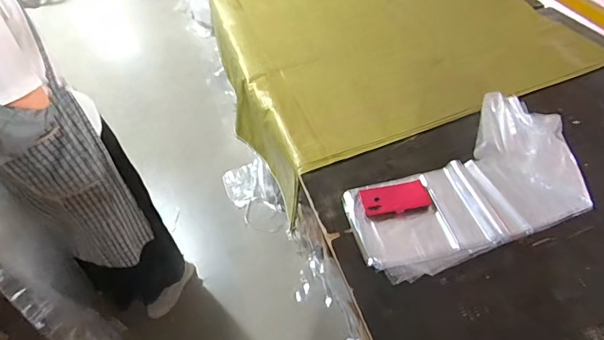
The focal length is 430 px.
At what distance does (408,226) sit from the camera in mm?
1025

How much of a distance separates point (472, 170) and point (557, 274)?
0.32 metres

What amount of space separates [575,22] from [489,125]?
719 mm

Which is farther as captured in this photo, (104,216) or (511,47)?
(511,47)

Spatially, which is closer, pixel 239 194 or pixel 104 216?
pixel 104 216

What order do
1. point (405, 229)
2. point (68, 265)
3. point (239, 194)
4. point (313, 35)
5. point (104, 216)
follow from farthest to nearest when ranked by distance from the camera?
point (239, 194), point (313, 35), point (68, 265), point (104, 216), point (405, 229)

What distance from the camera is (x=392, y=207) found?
1.05 meters

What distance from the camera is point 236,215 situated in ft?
6.82

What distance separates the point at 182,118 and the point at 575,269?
206.5 centimetres

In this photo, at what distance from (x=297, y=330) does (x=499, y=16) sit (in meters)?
1.44

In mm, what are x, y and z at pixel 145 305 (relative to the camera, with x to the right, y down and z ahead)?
(-603, 523, 1669)

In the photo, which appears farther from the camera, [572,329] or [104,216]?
[104,216]

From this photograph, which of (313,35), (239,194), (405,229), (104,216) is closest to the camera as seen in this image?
(405,229)

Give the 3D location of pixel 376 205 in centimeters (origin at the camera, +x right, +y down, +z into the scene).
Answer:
(18.4, 8.8, 106.1)

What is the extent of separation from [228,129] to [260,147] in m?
0.72

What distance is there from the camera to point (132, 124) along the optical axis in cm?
257.0

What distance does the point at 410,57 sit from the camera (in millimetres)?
1497

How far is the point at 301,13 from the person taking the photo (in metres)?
1.75

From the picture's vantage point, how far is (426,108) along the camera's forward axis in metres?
1.29

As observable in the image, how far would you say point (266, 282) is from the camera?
1.66 m

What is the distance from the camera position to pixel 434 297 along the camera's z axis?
0.90 m

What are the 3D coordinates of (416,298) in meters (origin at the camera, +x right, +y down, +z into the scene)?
(0.240, 0.269, 0.901)

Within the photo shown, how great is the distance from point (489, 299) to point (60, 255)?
1.25m
